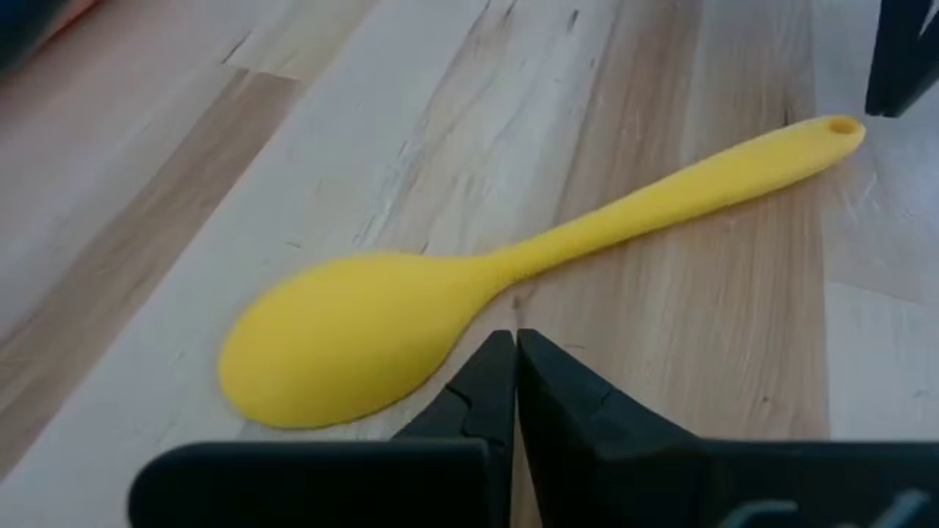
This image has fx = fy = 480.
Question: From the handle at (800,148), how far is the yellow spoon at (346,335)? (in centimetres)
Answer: 14.2

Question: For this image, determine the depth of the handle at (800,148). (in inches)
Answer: 5.6

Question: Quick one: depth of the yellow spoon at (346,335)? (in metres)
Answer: 0.113

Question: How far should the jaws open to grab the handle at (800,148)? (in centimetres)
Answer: 1.3

